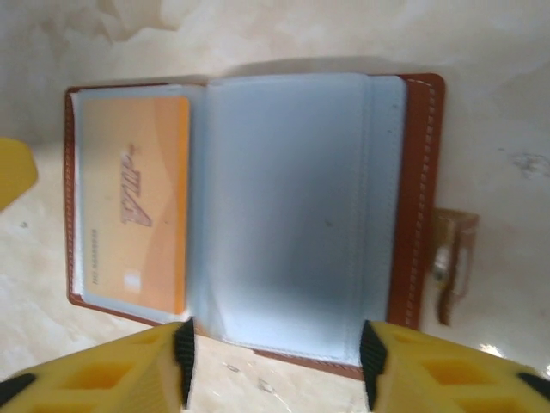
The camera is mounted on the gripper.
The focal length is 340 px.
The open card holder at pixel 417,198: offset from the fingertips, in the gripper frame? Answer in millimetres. right by 45mm, up by 29mm, forward by 29mm
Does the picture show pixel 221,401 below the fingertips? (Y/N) Y
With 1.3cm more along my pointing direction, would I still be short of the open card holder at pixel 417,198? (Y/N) Y
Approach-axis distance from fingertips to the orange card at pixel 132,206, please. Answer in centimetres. 5.7cm
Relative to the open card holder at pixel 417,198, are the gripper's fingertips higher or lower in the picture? lower
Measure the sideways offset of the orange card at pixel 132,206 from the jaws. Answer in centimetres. left by 5.9cm
